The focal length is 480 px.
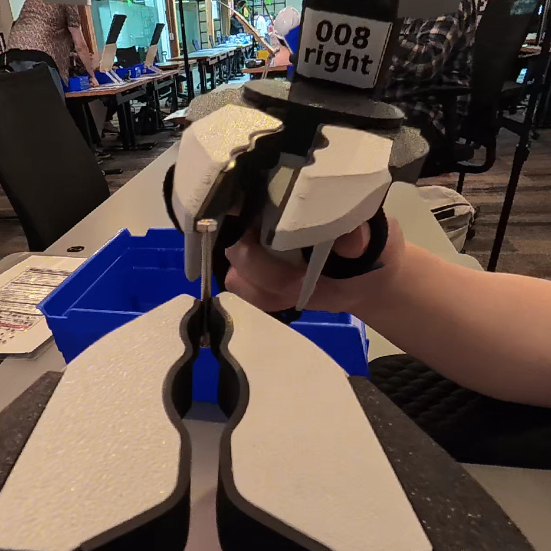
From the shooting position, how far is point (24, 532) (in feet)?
0.19

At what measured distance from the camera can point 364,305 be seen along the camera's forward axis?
33.5cm

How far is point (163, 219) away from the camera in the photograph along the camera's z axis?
3.331 feet

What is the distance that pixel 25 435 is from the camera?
0.07m

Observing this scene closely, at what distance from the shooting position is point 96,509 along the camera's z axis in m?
0.06

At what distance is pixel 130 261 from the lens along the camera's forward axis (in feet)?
1.94

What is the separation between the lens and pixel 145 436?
0.08 metres
